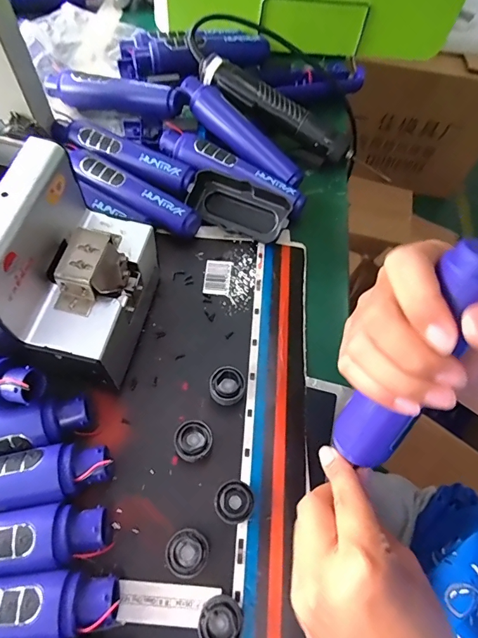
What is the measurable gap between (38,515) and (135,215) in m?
0.27

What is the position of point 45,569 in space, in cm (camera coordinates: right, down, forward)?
(-12.4, 16.0, 25.7)

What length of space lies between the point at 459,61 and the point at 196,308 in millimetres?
1183

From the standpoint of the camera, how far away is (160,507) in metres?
0.31

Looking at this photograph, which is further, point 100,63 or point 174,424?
point 100,63

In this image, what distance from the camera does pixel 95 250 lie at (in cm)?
28.8

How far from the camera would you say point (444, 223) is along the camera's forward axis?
4.656 feet

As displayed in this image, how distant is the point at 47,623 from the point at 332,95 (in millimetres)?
603

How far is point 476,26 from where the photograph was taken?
1.17m

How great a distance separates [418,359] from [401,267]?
45 millimetres

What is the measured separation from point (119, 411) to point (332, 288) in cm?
23.5

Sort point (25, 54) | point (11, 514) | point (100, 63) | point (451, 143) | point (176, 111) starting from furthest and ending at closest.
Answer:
point (451, 143)
point (100, 63)
point (176, 111)
point (25, 54)
point (11, 514)

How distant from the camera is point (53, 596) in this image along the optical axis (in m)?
0.25

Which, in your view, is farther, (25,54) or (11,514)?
(25,54)

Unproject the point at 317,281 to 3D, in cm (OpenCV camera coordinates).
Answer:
(8.1, -3.9, 41.4)

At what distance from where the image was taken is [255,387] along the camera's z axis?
35.4cm

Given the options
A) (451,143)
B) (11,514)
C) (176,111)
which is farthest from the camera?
(451,143)

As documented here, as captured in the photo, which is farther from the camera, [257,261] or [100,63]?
[100,63]

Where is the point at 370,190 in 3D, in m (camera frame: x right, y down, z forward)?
(0.409, -0.399, 1.248)

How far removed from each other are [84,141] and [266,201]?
0.691ft

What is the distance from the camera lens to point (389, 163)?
1.33 metres

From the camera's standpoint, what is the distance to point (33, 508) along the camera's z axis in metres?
0.28

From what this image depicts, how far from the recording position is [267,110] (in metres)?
0.47
